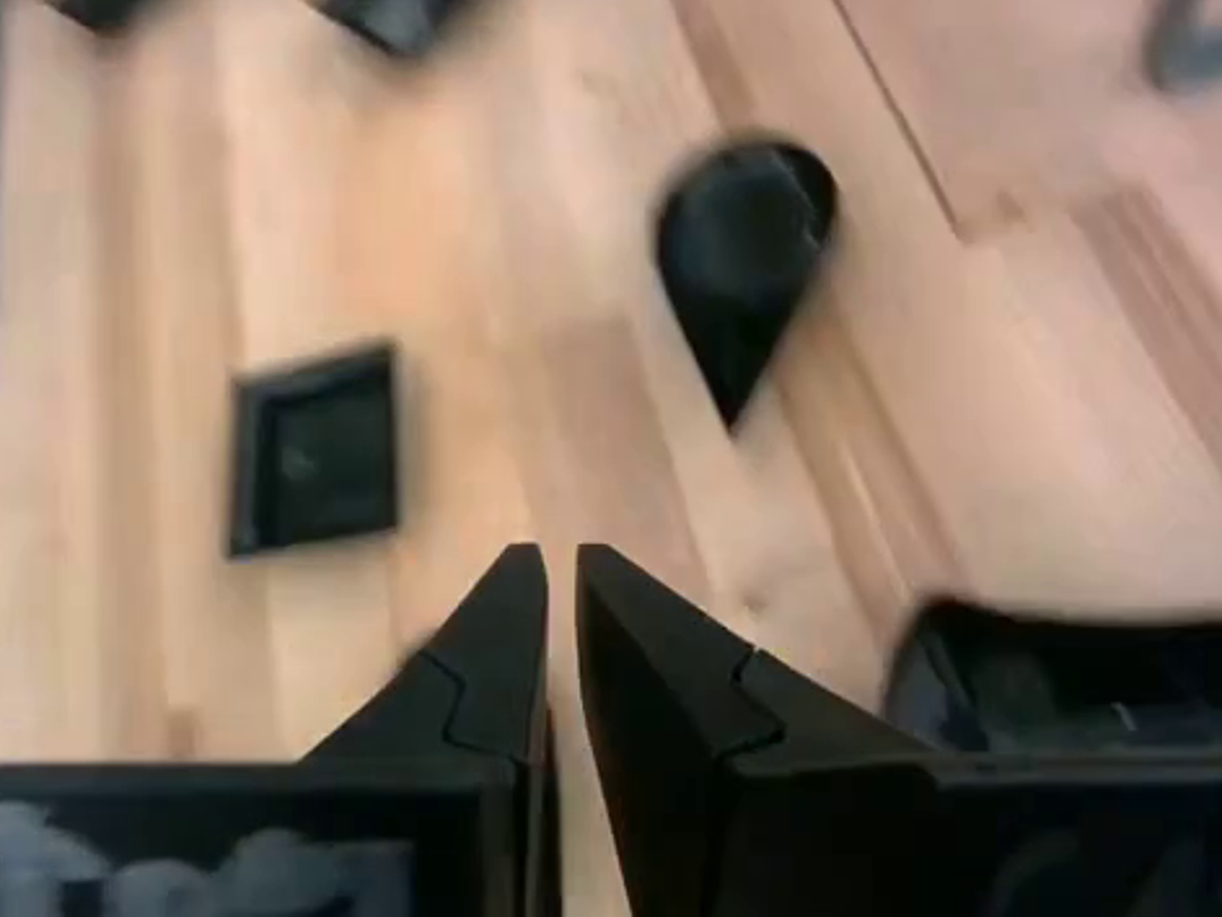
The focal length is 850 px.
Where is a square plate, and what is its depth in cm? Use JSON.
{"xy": [314, 449], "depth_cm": 28.0}
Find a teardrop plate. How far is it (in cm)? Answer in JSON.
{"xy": [739, 244], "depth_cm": 24.0}
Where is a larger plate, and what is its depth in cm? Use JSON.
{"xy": [1096, 672], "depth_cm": 17.7}
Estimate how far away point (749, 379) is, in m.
0.224
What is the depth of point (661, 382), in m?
0.243
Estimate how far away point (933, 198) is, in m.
0.229
